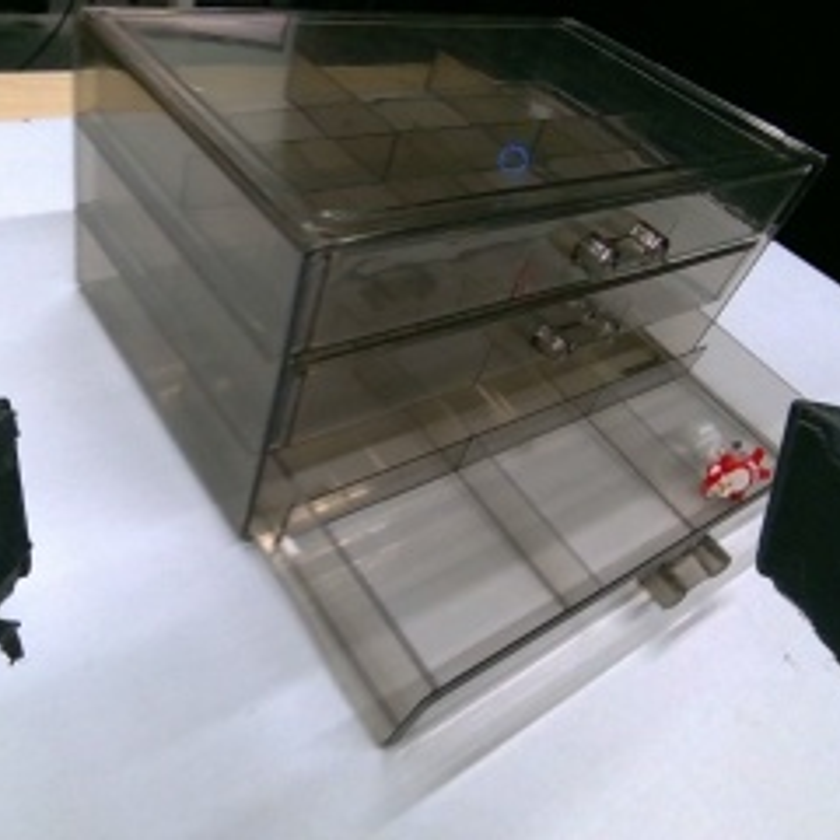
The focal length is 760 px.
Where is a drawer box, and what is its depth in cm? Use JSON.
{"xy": [432, 218], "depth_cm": 18.0}
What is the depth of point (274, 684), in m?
0.201
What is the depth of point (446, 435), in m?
0.270
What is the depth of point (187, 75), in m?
0.233
